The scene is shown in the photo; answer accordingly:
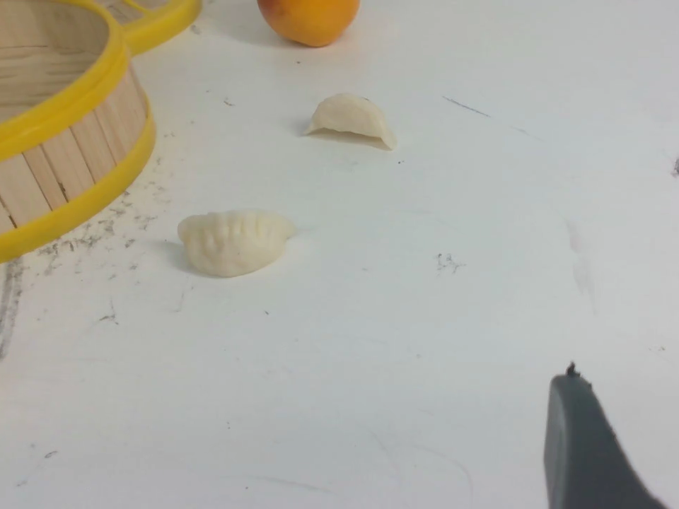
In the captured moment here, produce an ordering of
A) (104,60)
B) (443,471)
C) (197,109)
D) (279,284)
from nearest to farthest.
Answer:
(443,471), (279,284), (104,60), (197,109)

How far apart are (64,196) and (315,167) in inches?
5.38

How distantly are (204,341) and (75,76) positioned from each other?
228 mm

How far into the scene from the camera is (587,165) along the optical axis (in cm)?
36.1

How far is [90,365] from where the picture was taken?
0.29 m

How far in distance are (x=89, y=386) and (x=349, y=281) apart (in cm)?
12.2

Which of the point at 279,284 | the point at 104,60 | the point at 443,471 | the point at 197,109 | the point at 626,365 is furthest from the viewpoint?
the point at 197,109

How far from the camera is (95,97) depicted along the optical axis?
13.92 inches

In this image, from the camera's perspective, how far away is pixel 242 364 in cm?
28.2

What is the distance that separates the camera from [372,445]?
0.24m

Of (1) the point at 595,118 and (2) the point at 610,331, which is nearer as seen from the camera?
(2) the point at 610,331

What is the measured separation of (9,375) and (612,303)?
0.27 meters

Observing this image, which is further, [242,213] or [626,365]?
[242,213]

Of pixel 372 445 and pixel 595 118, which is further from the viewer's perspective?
pixel 595 118

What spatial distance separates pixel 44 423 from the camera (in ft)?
0.89

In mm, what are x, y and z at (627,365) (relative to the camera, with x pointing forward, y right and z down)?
(257, 119, 46)

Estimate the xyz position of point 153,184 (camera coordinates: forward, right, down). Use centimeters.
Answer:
(39.1, -10.9, -4.1)

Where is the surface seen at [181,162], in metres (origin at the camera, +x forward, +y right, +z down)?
(0.406, -0.097, -0.057)

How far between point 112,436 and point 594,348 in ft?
0.66

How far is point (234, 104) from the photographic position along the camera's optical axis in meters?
0.45

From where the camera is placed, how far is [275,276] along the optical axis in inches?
12.60

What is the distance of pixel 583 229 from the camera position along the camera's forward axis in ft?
1.05

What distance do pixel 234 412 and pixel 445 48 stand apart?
13.32 inches
